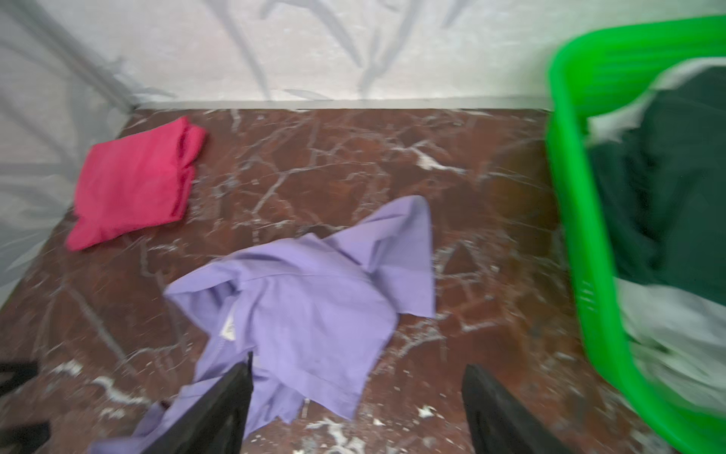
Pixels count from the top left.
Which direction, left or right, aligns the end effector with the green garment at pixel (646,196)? right
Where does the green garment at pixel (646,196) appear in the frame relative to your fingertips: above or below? above
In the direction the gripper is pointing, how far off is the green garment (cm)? 14.5 centimetres
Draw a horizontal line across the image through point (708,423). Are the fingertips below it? no
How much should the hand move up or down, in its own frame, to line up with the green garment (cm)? 1.1 centimetres up
